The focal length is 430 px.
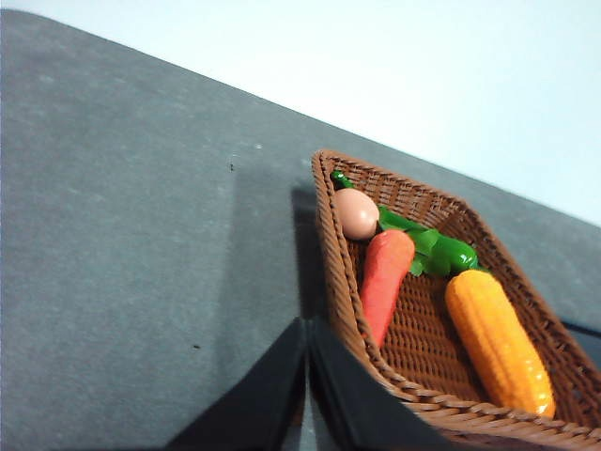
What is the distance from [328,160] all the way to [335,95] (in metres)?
0.33

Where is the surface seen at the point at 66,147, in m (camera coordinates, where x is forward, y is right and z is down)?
(0.384, -0.216, -0.070)

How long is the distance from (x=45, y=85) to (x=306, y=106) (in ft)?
1.30

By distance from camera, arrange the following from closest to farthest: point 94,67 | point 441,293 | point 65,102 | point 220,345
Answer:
1. point 220,345
2. point 441,293
3. point 65,102
4. point 94,67

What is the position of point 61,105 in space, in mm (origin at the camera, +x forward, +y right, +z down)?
(442, -254, -124)

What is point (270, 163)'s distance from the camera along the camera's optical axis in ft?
1.73

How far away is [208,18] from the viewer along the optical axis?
64.8 centimetres

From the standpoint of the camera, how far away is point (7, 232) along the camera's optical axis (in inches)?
11.01

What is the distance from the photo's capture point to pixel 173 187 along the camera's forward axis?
1.310 feet

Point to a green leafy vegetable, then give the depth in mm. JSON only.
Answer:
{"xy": [434, 248], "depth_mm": 409}

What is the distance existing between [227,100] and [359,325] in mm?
510

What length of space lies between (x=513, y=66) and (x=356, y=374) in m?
0.77

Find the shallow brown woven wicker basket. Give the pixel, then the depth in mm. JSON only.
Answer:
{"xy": [327, 234], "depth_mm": 312}

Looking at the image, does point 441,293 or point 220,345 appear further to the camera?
point 441,293

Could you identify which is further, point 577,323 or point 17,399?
point 577,323

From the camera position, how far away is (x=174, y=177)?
414mm

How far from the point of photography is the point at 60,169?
13.98 inches

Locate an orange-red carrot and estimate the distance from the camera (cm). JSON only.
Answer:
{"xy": [384, 282], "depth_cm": 32.7}

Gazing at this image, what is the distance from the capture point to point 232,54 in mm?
680

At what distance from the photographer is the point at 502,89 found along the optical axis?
735 mm
